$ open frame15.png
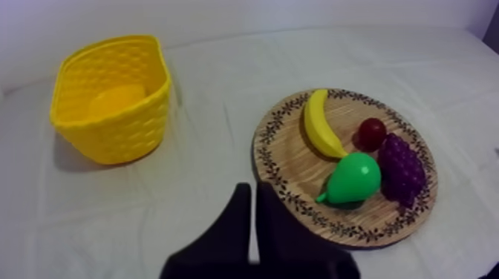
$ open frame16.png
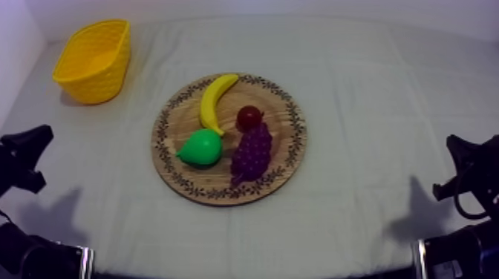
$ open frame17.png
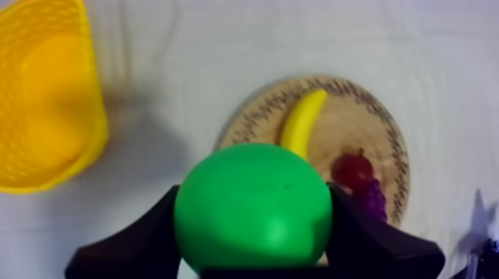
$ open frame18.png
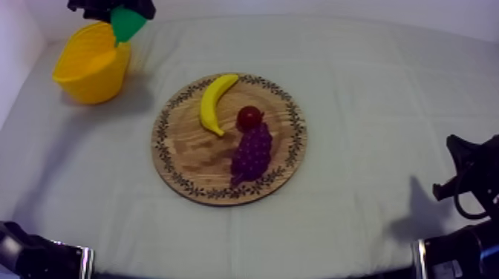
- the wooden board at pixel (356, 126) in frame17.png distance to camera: 42.9 centimeters
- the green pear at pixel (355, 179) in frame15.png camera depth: 36.6 centimeters
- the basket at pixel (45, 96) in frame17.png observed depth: 34.5 centimeters
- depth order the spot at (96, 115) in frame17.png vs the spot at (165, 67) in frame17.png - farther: the spot at (165, 67) in frame17.png
